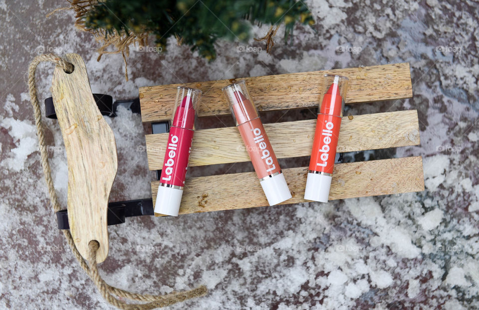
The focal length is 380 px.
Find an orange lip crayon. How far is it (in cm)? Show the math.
Pixel: (326, 138)
Opposite edges: (315, 201), (336, 75)
Size in the image = √((336 - 315)² + (201 - 75)²) = 128 px
Physical size ≈ 10.3 cm
Depth = focal length × physical size / size in the image = 380 × 10.3 / 128 = 30.6 cm
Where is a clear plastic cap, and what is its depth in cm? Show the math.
Pixel: (240, 102)
Opposite edges: (233, 83), (248, 121)
Size in the image = √((248 - 233)² + (121 - 83)²) = 41 px
Physical size ≈ 3.3 cm
Depth = focal length × physical size / size in the image = 380 × 3.3 / 41 = 30.6 cm
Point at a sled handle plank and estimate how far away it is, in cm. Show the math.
Pixel: (85, 157)
Opposite edges: (72, 54), (99, 261)
Size in the image = √((99 - 72)² + (261 - 54)²) = 209 px
Physical size ≈ 17.0 cm
Depth = focal length × physical size / size in the image = 380 × 17.0 / 209 = 30.9 cm
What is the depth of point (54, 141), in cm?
37.9
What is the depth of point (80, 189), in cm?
30.9
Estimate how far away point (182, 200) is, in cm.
32.0
